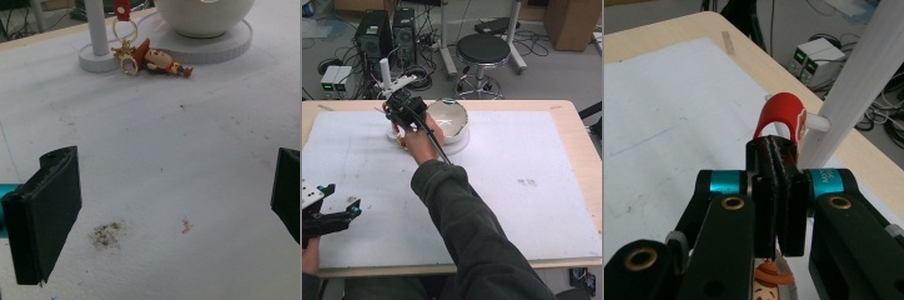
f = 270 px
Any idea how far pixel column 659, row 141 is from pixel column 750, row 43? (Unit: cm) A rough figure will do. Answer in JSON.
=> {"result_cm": 25}
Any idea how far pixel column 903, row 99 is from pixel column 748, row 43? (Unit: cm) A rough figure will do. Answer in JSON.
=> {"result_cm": 124}
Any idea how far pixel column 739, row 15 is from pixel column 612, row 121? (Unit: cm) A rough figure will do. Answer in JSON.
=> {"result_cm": 104}
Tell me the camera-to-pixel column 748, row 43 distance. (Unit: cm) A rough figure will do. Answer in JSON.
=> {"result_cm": 44}
